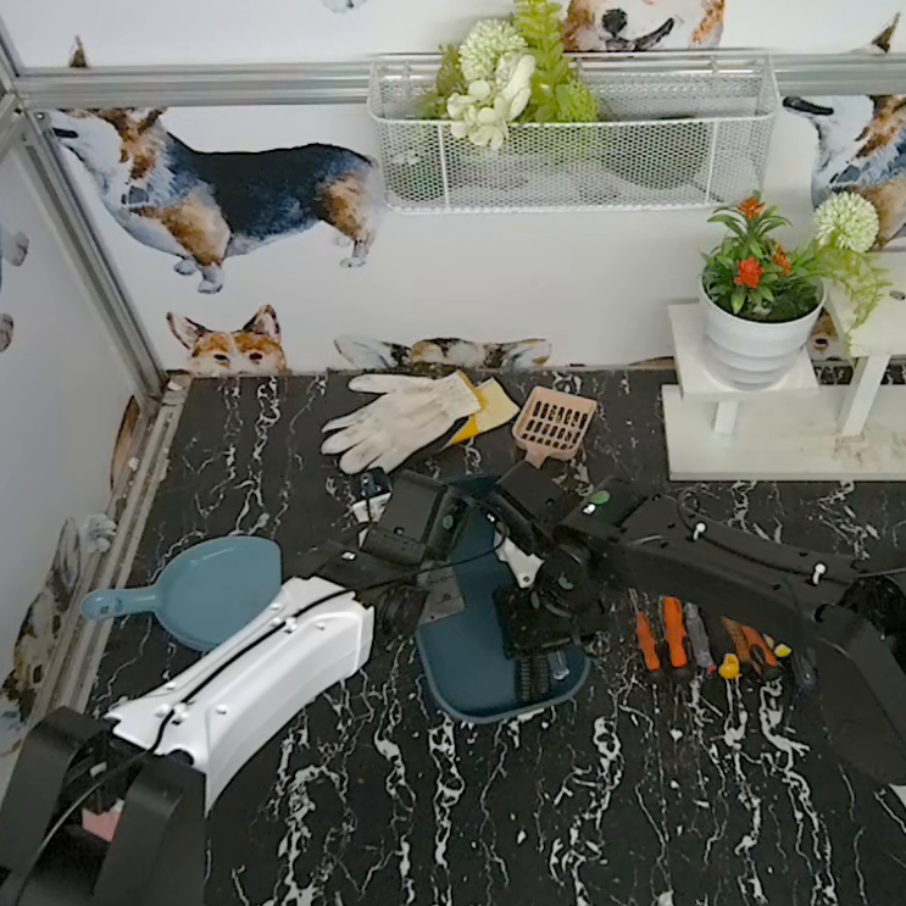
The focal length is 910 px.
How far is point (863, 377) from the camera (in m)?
1.074
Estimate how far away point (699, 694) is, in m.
0.943
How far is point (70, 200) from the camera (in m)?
1.028
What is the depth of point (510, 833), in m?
0.856
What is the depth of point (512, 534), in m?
0.785
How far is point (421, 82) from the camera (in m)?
0.925
